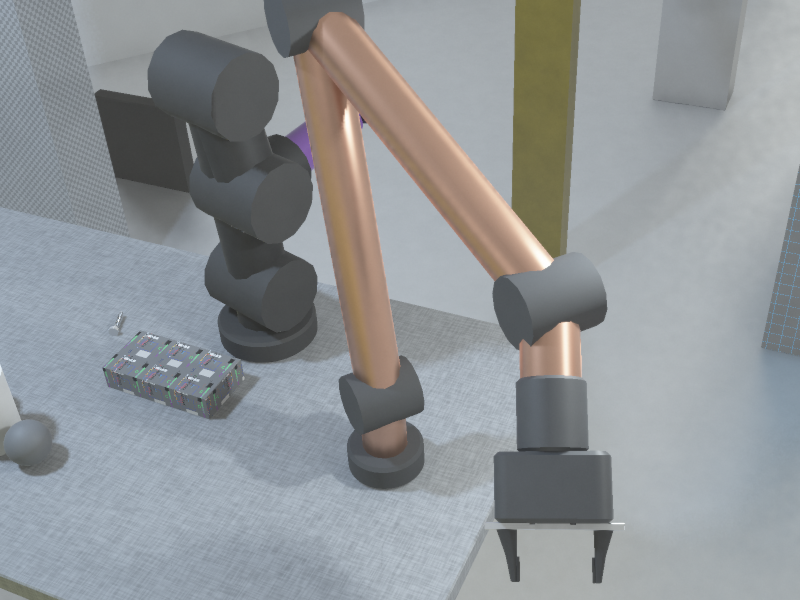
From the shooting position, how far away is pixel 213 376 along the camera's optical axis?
1344 millimetres

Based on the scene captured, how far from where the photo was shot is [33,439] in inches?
49.28

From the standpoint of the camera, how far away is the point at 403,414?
1.174 m

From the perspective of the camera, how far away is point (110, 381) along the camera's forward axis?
4.535ft

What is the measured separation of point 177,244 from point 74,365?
1623 millimetres

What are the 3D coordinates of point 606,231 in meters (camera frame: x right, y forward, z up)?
(0.592, 2.966, 0.197)

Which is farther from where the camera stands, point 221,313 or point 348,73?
point 221,313

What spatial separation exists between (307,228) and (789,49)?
6.693 ft

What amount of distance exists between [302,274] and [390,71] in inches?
18.80

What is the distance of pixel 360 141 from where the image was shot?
1.046m

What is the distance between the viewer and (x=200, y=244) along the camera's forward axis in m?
3.018

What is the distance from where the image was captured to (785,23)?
4.051m

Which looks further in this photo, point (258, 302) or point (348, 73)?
point (258, 302)

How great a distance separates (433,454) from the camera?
126.4 cm

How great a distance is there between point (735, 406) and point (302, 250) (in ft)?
4.154

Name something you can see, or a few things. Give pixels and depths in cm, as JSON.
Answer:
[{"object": "ball", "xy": [28, 442], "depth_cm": 124.8}]

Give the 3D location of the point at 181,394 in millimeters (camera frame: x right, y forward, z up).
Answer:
(-280, 1327, -121)

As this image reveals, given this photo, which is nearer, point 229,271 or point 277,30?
point 277,30
